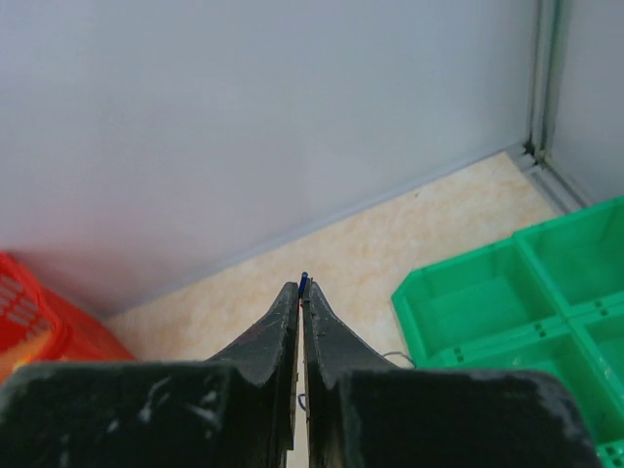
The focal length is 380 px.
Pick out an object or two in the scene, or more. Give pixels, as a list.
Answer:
- blue strand (304, 278)

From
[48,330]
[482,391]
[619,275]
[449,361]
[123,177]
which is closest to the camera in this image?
[482,391]

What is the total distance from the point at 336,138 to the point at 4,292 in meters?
0.63

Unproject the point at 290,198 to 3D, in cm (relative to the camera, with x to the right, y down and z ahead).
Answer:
(-3.8, -6.7, 66.6)

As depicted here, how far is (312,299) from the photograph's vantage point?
120 mm

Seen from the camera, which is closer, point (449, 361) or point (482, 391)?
point (482, 391)

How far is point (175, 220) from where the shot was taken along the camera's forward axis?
659 millimetres

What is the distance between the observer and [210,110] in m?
0.52

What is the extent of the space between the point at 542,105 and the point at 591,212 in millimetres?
218

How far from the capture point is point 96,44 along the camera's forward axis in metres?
0.43

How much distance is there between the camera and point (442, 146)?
64.0cm

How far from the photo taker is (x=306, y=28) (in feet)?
1.51

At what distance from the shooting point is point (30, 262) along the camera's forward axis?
671mm

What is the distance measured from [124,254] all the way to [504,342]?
0.63 meters

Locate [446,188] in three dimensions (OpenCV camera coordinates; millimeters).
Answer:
(230, -83, 655)

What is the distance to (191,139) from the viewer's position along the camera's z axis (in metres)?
0.55

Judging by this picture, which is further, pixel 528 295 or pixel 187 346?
pixel 187 346

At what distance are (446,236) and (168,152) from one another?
0.44 meters
